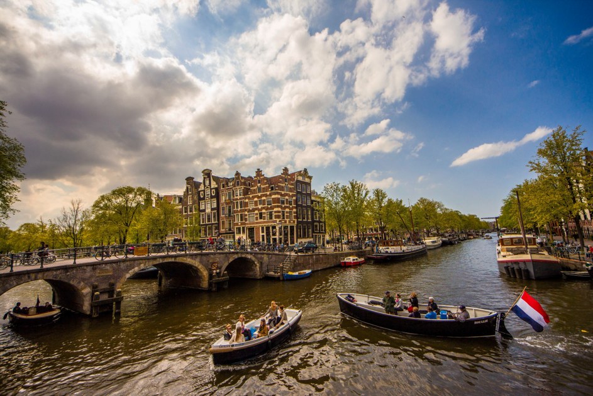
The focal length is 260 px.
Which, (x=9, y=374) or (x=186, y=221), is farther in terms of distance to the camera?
(x=186, y=221)

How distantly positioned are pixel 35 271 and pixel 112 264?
4625mm

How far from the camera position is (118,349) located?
14016 millimetres

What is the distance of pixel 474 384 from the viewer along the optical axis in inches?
383

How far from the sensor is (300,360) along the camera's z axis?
1233cm

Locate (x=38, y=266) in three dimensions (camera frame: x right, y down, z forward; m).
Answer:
(-18.05, 4.79, 17.81)

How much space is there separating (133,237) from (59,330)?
40.5 metres

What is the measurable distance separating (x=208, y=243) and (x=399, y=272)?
83.0ft

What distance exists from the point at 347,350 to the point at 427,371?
376 centimetres

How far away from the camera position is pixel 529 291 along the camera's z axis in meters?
21.6

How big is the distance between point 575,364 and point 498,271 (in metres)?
25.0

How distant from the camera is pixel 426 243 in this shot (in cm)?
7431

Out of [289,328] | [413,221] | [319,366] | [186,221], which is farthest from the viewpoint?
[413,221]

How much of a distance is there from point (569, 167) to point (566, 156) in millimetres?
1436

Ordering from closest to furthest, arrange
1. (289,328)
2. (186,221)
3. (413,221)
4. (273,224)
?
(289,328) < (273,224) < (186,221) < (413,221)

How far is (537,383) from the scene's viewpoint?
31.4ft

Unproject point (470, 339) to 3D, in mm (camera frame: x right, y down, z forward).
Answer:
(9072, 7336, 13281)

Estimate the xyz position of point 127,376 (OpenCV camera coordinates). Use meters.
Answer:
(-7.46, 7.91, 11.29)

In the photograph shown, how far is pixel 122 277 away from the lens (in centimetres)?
2108

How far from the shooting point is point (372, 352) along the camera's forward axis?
12797 millimetres

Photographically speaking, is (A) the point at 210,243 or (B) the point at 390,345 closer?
(B) the point at 390,345

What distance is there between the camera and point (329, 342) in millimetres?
14164

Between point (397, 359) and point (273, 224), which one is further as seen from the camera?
point (273, 224)
